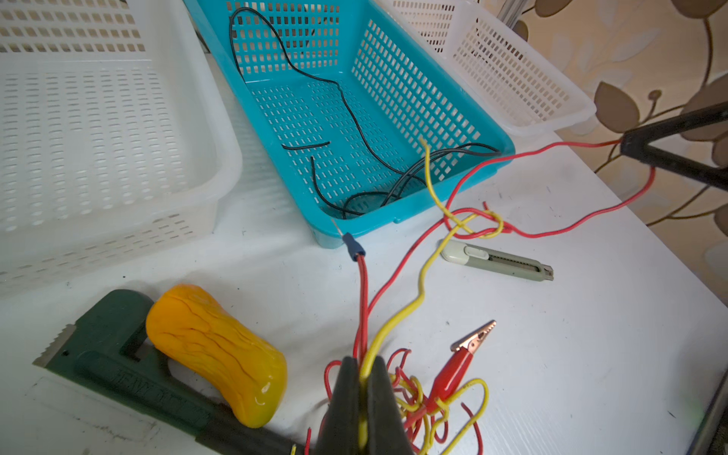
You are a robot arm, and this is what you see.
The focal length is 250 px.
Question: Moving the blue basket at pixel (345, 41) horizontally to reach the orange-yellow toy: right or left?
Answer: left

Question: Which way, up or down in the image, would the blue basket at pixel (345, 41) have to slide to end up at the orange-yellow toy?
Answer: down

Question: When the blue basket at pixel (345, 41) is the comparison point, does the orange-yellow toy sit closer to the camera or farther from it?
Answer: closer

